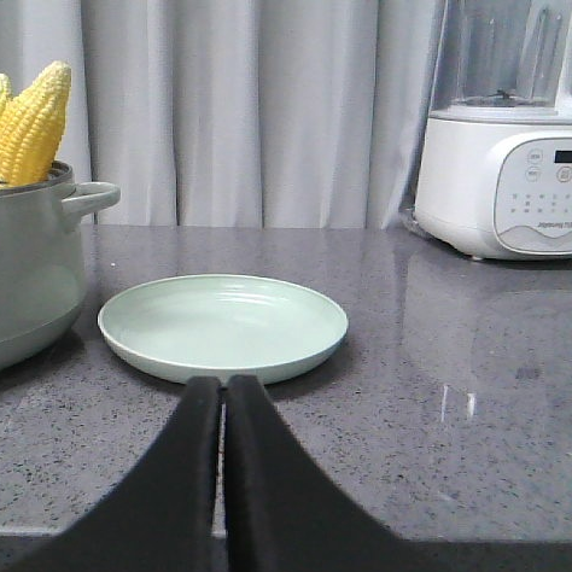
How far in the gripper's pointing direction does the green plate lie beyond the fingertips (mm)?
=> 353
